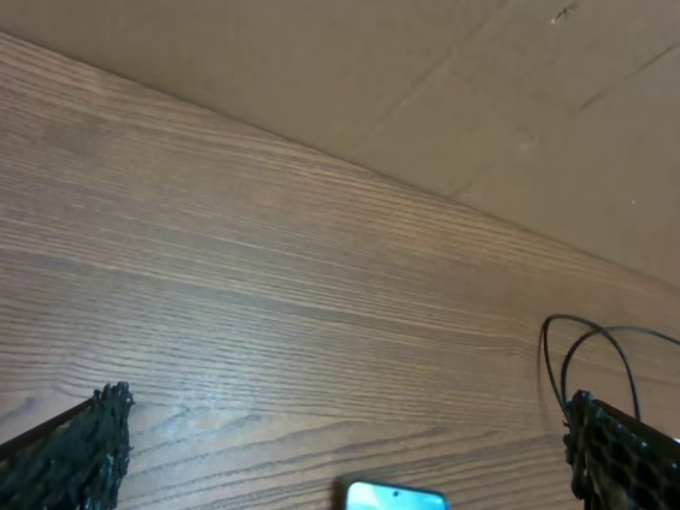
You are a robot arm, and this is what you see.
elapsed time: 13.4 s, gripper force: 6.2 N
<question>farther from camera: the spot at pixel (500, 412) or the spot at pixel (47, 180)?</question>
<answer>The spot at pixel (500, 412) lies farther out.</answer>
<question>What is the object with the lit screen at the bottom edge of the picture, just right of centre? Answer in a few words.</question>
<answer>A smartphone</answer>
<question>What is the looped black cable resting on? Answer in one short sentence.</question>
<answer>The looped black cable is on the brown tabletop.</answer>
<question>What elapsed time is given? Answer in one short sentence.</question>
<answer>The elapsed time is 13.4 s.</answer>
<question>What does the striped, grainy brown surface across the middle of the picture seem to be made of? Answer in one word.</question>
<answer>Wood</answer>
